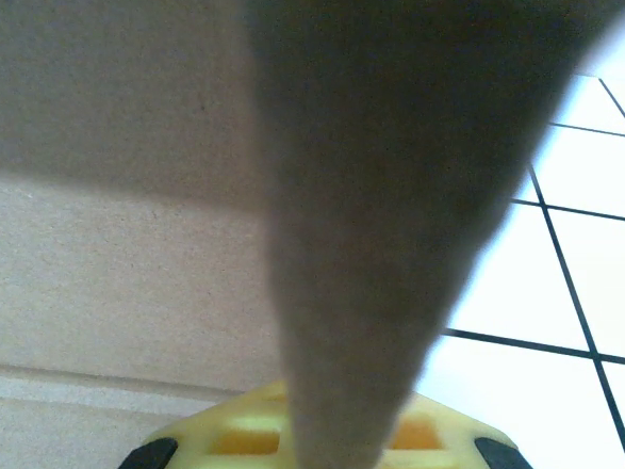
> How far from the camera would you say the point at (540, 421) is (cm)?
16.4
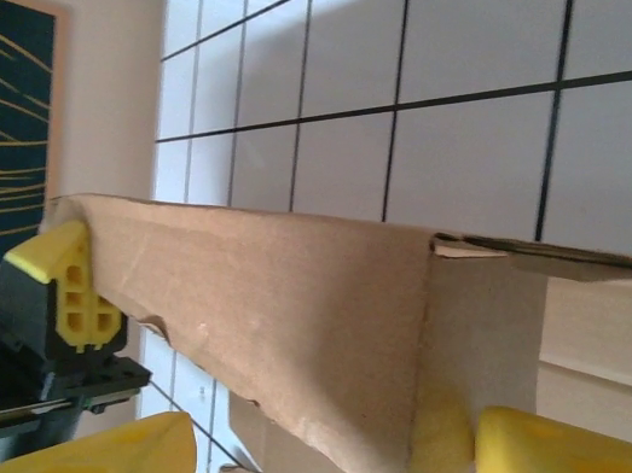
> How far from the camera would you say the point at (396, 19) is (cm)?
29.8
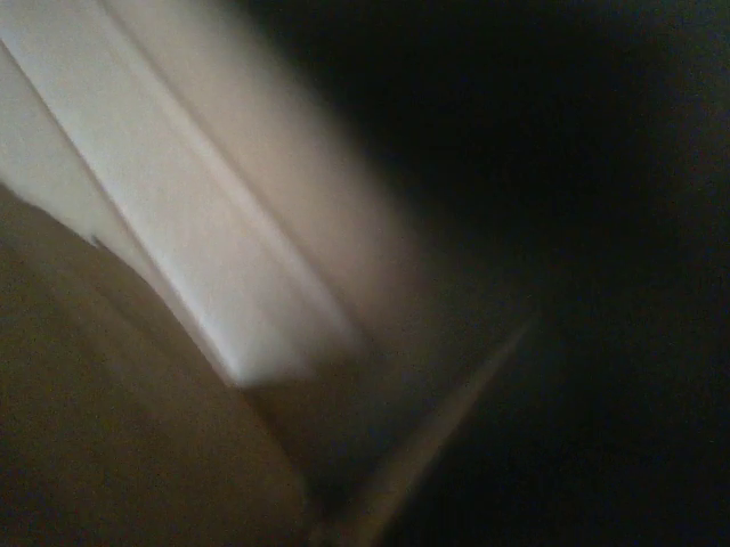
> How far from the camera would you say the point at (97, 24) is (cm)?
22.9
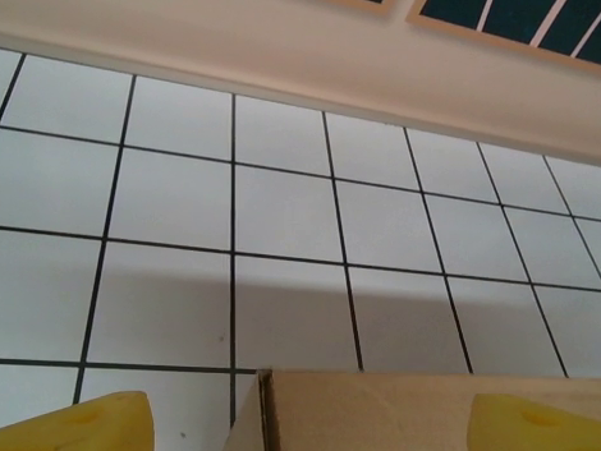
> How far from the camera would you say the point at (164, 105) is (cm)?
49.1
